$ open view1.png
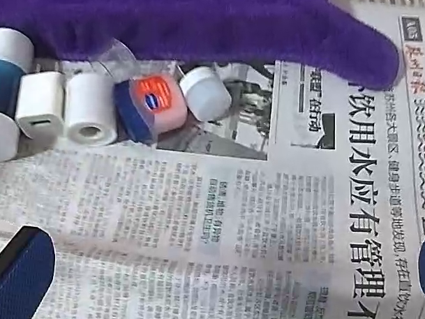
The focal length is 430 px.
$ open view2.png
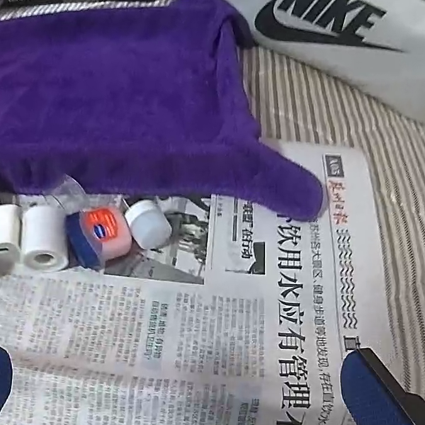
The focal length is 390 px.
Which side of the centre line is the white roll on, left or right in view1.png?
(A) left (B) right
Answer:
A
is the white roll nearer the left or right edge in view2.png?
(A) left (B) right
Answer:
A
